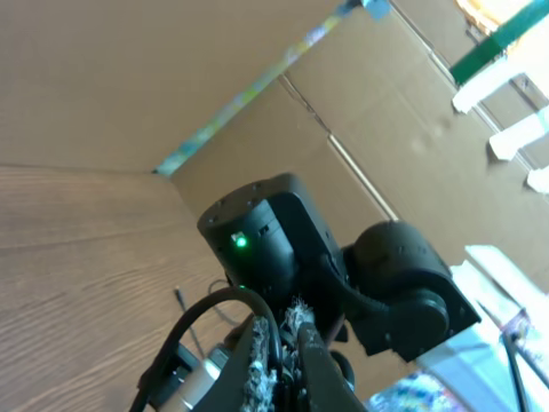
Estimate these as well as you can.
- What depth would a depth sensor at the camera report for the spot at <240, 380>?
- roughly 6.3 cm
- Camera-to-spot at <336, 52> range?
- roughly 92.3 cm
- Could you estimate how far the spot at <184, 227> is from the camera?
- roughly 99.7 cm
